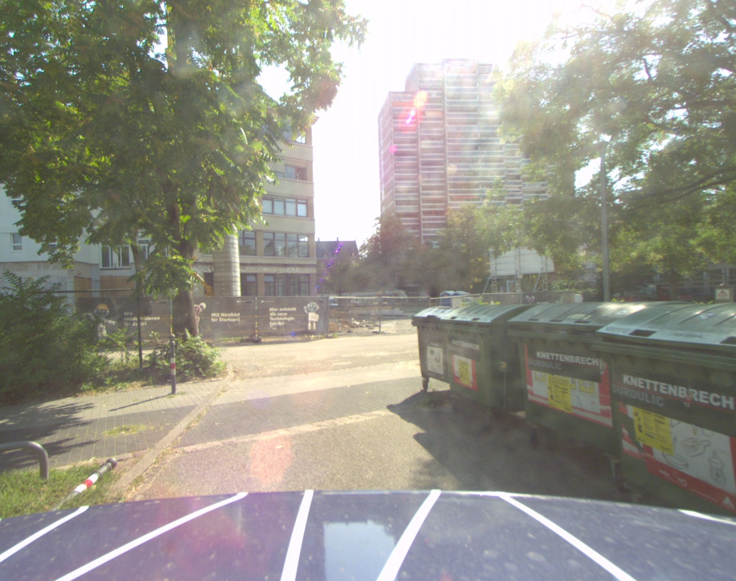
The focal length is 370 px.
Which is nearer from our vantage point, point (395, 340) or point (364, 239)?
point (395, 340)

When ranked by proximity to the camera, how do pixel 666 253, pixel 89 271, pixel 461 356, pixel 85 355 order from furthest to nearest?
pixel 89 271 > pixel 666 253 > pixel 85 355 > pixel 461 356

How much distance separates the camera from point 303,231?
3842cm

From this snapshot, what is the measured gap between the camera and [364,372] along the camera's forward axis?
907 cm

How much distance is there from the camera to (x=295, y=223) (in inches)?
1492

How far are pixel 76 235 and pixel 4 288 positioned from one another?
1.84 meters

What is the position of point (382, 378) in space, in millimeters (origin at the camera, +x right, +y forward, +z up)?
(224, 8396, -1956)

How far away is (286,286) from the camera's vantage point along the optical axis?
43.9 metres

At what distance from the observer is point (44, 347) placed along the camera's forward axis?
5.65 metres

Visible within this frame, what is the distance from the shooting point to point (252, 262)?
34773mm

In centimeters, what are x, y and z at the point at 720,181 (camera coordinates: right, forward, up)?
(1030, 1321, 323)

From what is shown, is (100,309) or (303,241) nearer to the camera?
(100,309)

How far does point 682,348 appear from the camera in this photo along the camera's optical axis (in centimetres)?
247

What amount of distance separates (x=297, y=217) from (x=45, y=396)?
3389 cm

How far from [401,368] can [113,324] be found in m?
11.5

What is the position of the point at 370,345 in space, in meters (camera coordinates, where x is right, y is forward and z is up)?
(-0.03, 14.87, -2.16)

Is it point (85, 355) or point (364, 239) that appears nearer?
point (85, 355)

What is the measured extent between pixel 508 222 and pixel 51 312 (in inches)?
493

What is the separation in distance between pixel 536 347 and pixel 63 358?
7.36 metres

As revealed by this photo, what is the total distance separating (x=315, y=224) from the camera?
39.6 meters

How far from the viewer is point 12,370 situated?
5089 mm

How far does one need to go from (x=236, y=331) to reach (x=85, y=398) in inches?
381

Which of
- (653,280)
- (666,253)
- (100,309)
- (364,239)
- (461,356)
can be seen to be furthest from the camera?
(653,280)
